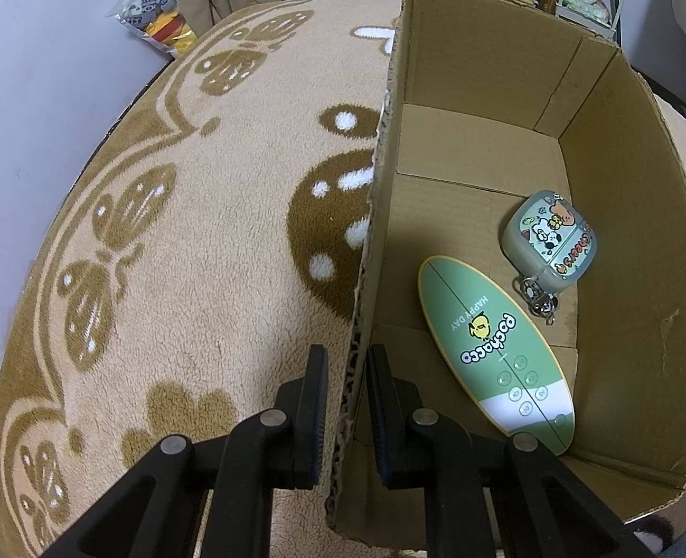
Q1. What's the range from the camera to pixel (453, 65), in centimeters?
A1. About 17.1 centimeters from the camera.

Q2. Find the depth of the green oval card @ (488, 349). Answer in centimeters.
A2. About 15.9 centimeters from the camera.

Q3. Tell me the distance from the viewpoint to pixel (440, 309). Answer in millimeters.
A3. Somewhere near 168 millimeters.

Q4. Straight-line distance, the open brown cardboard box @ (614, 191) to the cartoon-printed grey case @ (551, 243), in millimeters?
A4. The distance is about 57 millimeters.

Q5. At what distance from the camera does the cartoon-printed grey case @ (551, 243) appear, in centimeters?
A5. Around 15.7 centimeters.

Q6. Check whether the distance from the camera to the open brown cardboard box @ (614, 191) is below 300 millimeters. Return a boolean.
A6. True

